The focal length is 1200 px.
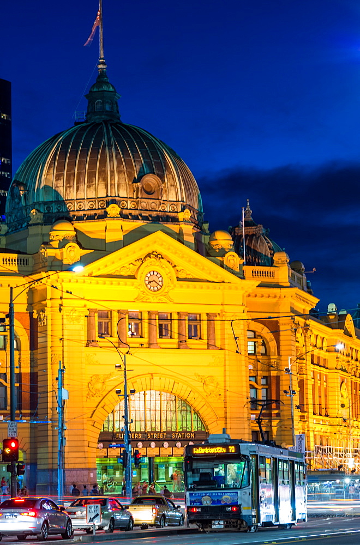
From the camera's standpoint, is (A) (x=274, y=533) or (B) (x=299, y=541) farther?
(A) (x=274, y=533)

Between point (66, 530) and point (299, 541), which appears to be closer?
point (299, 541)

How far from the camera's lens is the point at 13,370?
5644 cm

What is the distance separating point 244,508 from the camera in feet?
160

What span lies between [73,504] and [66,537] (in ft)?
24.2

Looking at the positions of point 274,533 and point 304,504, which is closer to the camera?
point 274,533

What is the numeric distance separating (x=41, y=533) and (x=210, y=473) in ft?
26.2

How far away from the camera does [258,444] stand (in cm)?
5097

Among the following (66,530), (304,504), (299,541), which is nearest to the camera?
(299,541)

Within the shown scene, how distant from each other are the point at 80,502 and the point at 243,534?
1068 cm

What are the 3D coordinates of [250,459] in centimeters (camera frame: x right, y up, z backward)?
(294, -776, -5006)

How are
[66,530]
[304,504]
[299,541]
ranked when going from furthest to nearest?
1. [304,504]
2. [66,530]
3. [299,541]

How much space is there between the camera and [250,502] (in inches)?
1933

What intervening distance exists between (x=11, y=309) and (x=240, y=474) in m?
15.5

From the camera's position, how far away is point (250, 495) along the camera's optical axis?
49062mm

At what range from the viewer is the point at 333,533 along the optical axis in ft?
144

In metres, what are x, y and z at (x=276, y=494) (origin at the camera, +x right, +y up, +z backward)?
(4.23, -9.68, -52.62)

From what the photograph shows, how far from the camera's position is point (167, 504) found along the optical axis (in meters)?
58.5

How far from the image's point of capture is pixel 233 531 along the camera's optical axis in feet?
164

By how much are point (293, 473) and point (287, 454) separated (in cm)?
118

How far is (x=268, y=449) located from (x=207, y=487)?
437 cm

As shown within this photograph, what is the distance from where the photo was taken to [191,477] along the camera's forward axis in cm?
5016

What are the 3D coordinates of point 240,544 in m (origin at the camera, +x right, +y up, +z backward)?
(1.94, -8.67, -38.34)
